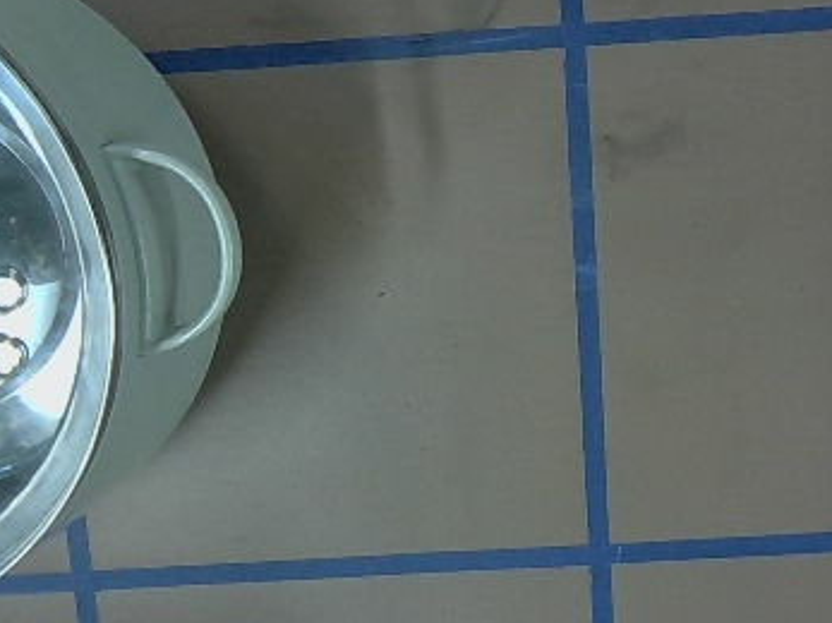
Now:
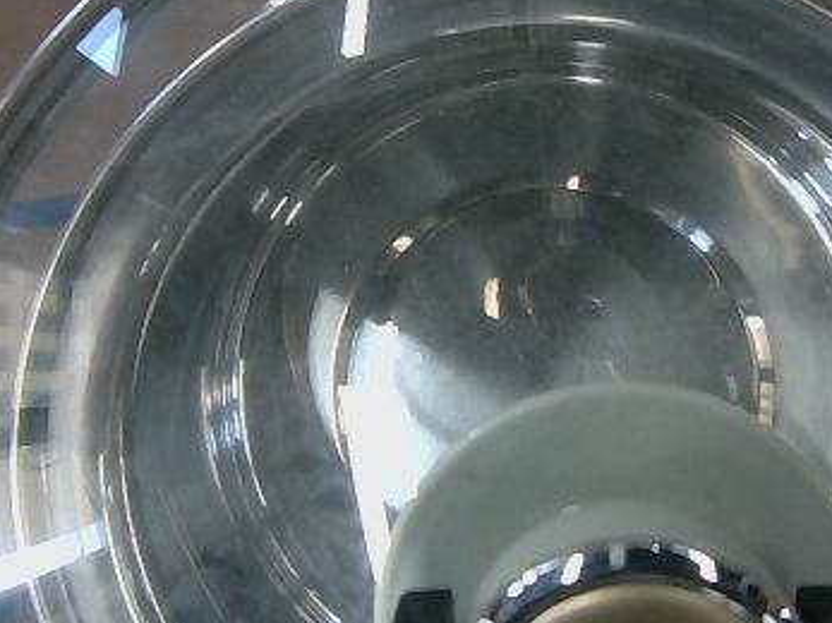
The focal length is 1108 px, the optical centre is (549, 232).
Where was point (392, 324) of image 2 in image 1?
out of view
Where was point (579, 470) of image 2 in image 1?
out of view
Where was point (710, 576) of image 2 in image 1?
out of view
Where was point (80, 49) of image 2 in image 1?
out of view
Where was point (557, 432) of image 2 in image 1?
out of view
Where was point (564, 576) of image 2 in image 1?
out of view
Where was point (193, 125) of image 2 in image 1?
out of view
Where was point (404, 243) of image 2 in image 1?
out of view
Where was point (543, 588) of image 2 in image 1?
out of view
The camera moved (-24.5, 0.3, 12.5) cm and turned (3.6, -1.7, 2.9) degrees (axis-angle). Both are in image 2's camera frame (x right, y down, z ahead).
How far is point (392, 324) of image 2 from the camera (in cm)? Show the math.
In image 1: out of view, so can't triangulate
Depth ~ 29.6 cm
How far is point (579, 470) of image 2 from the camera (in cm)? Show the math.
In image 1: out of view, so can't triangulate
Depth ~ 15.7 cm
